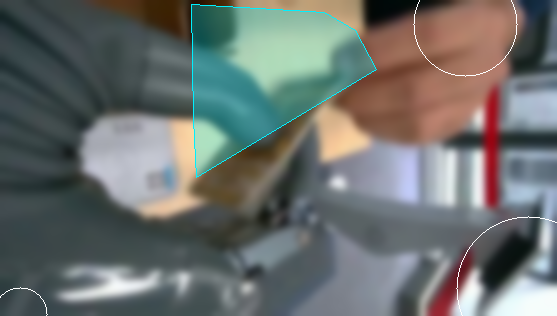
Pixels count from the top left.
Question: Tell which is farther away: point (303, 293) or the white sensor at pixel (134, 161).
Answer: point (303, 293)

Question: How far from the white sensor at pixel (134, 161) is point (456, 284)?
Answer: 41.6 in

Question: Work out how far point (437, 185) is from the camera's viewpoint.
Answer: 114.0 in

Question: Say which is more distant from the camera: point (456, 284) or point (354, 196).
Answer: point (354, 196)

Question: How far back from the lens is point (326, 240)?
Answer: 70.8 in

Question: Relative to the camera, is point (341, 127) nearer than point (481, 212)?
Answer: yep

